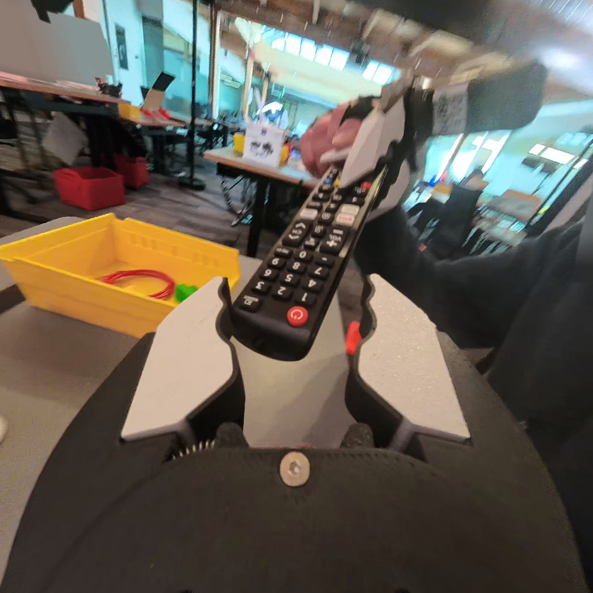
As far as I can tell, pixel (8, 174) is 2.14 m from the camera.
Pixel (206, 196) appears at a camera distance of 3.37 m.
The camera sees pixel (370, 313) at a depth of 0.10 m.
The front-to-back separation from pixel (16, 512) back to pixel (216, 225) is 2.42 m.
Pixel (515, 52) sits 3.06 m from the camera.
As the crow flies, pixel (515, 52) to pixel (370, 313) is 5.00 m.
